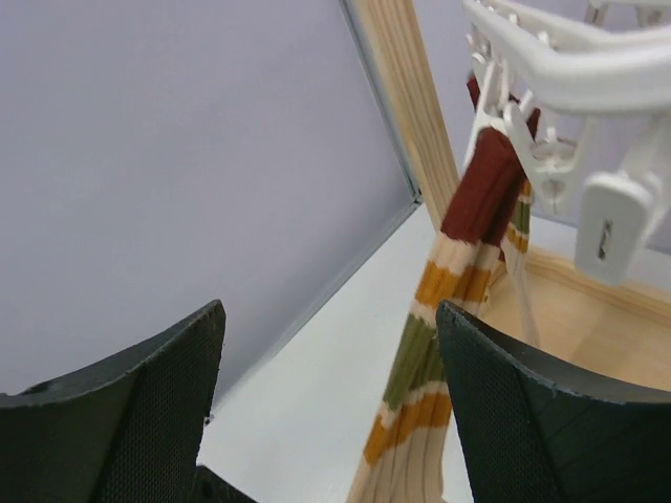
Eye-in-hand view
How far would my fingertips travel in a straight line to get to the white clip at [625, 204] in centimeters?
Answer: roughly 9.6 cm
